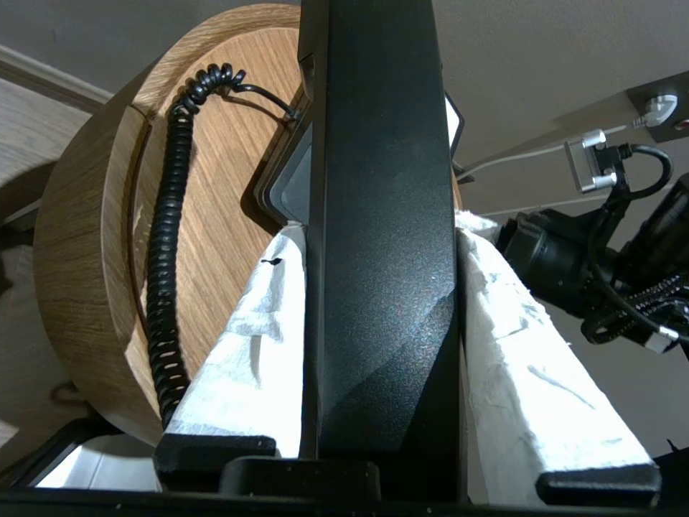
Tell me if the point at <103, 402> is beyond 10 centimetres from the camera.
Yes.
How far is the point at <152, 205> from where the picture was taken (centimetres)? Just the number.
29.2
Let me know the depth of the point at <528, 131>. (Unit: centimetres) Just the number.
79.1
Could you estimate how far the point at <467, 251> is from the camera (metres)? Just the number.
0.099
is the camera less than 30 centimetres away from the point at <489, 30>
No.
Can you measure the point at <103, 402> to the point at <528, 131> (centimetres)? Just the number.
74.0
